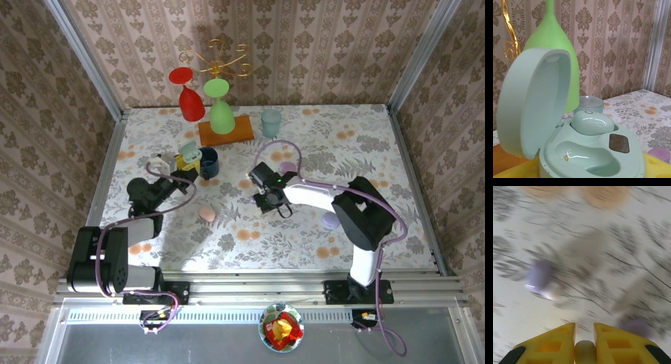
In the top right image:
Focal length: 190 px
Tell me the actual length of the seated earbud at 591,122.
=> 0.021 m
